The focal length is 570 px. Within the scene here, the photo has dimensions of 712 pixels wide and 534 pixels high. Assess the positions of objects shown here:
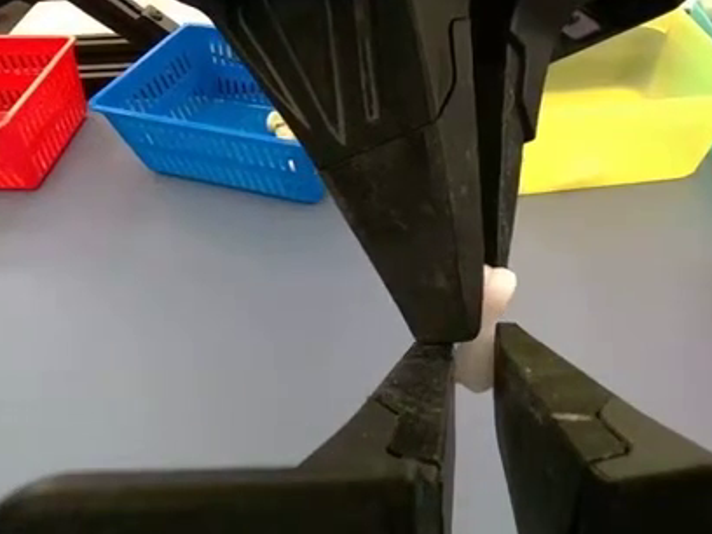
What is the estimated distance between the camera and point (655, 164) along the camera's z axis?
1.109ft

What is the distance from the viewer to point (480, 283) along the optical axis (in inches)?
3.96

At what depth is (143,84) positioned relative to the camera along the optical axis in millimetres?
392

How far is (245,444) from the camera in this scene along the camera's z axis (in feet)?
0.862

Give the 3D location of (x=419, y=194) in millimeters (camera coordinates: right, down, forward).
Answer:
(11, -12, 97)

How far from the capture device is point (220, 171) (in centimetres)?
37.0

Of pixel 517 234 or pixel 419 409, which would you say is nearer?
pixel 419 409

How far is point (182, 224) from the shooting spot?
0.367 metres

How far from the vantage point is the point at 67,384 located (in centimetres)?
29.5

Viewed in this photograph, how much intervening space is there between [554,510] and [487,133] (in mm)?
67

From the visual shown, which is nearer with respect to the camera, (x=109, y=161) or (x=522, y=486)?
(x=522, y=486)

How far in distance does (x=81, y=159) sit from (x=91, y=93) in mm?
72

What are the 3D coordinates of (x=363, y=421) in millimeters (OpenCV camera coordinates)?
(1, 19, 69)

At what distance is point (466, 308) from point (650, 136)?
28.0 centimetres

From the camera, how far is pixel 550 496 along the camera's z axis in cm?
6.9

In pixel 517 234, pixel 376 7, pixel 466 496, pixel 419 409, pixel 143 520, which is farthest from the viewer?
pixel 517 234

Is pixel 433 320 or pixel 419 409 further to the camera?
pixel 433 320

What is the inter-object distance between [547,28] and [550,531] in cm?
9.5

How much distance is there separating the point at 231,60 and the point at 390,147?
370 mm

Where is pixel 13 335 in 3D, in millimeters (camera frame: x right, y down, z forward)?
(-180, 36, 319)

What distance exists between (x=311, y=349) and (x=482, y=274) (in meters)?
0.201

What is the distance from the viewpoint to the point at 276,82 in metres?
0.109

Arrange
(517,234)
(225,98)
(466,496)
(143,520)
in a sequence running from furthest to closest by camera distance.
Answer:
1. (225,98)
2. (517,234)
3. (466,496)
4. (143,520)
